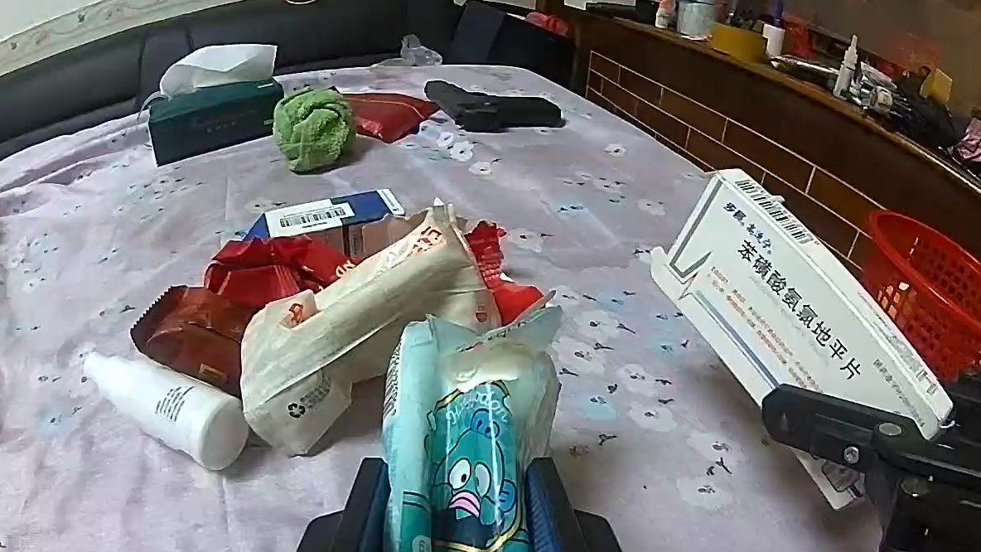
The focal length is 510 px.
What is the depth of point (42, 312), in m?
0.251
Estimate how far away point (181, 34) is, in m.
1.138
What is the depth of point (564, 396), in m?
0.223
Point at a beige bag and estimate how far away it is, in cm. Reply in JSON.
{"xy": [312, 345], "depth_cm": 17.3}
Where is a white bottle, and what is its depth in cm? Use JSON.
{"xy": [197, 419], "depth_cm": 16.7}
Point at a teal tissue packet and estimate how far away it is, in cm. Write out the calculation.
Location: (469, 404)
Endpoints: (386, 459), (525, 468)
Span in the image = √((525 − 386)² + (468 − 459)²) = 139 px
True span ≈ 3.1 cm
Depth = focal length × true span ÷ span in the image = 510 × 3.1 ÷ 139 = 11.4 cm
